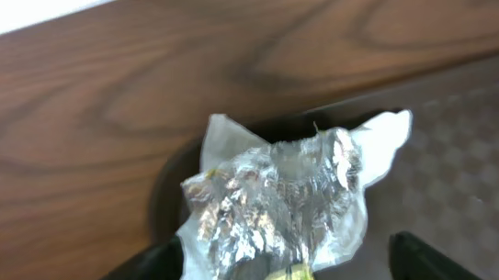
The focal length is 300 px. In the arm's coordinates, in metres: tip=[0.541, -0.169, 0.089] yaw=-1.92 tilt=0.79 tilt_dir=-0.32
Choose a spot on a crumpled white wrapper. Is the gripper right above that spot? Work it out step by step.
Crumpled white wrapper: pixel (276, 199)
Where the gripper would land: (287, 248)
Offset right in the picture ≈ -0.006 m
Offset up in the picture ≈ 0.023 m
Picture right, in the arm's axes = (cos(yaw), sin(yaw)) = (cos(-1.92), sin(-1.92)) = (-0.342, -0.940)
Picture up, in the arm's axes = (-sin(yaw), cos(yaw)) = (0.940, -0.342)
Move = offset right × picture right + offset up × picture up = -0.006 × (-0.342, -0.940) + 0.023 × (0.940, -0.342) = (0.024, -0.002) m
Goal = tip + move = (0.541, -0.169) + (0.024, -0.002) = (0.565, -0.171) m
Distance to move = √(0.024² + (-0.002)²) = 0.024 m
Lined up (within 0.02 m)? 0.024 ≥ 0.02, so no
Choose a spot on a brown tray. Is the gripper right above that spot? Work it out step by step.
Brown tray: pixel (469, 162)
Where the gripper would land: (287, 248)
Offset right in the picture ≈ 0.116 m
Offset up in the picture ≈ 0.053 m
Picture right, in the arm's axes = (cos(yaw), sin(yaw)) = (cos(-1.92), sin(-1.92)) = (-0.342, -0.940)
Picture up, in the arm's axes = (-sin(yaw), cos(yaw)) = (0.940, -0.342)
Move = offset right × picture right + offset up × picture up = 0.116 × (-0.342, -0.940) + 0.053 × (0.940, -0.342) = (0.010, -0.127) m
Goal = tip + move = (0.541, -0.169) + (0.010, -0.127) = (0.551, -0.296) m
Distance to move = √(0.010² + (-0.127)²) = 0.127 m
Lined up (within 0.02 m)? 0.127 ≥ 0.02, so no
